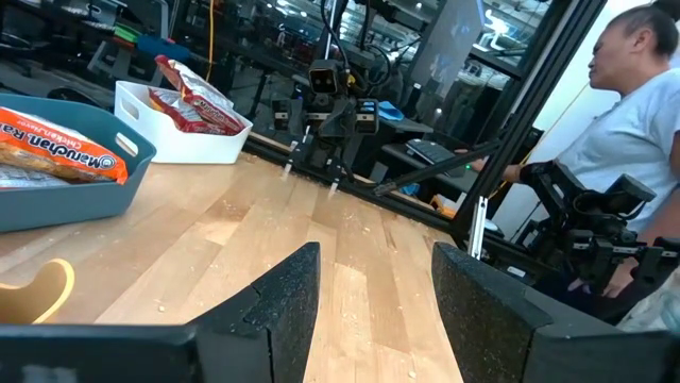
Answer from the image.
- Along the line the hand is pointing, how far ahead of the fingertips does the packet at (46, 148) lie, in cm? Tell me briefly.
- About 19.1 cm along the axis.
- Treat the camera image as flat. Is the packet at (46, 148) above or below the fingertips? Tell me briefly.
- In the camera image, the packet at (46, 148) is above the fingertips.
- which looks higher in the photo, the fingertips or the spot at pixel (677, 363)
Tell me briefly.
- In the photo, the fingertips appear higher than the spot at pixel (677, 363).
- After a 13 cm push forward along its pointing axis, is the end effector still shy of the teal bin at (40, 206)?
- Yes
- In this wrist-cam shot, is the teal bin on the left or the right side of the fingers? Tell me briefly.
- My answer: left.
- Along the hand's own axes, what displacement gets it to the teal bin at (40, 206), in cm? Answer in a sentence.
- It's 27.8 cm left, 5.7 cm down and 18.1 cm forward in the gripper's frame.
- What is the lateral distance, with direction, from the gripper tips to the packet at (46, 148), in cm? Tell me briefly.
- My estimate is 26.6 cm left.
